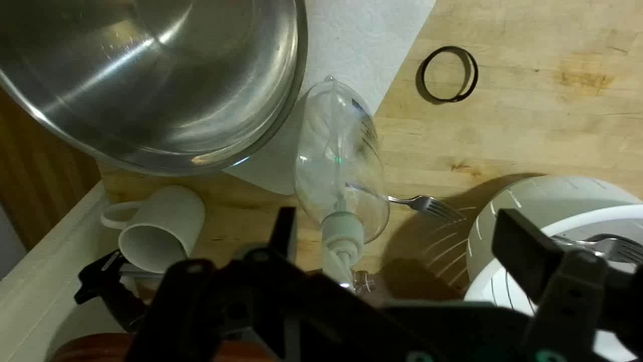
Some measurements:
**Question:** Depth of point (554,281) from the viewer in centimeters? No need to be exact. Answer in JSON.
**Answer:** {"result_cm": 10}

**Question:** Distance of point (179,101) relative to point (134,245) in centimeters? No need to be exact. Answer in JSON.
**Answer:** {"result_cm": 20}

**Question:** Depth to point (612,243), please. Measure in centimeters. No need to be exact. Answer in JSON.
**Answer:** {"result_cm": 46}

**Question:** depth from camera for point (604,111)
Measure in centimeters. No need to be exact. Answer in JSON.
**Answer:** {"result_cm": 43}

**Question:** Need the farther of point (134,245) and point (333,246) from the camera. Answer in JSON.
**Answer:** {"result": "point (134,245)"}

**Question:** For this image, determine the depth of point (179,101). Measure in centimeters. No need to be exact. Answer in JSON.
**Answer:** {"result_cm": 39}

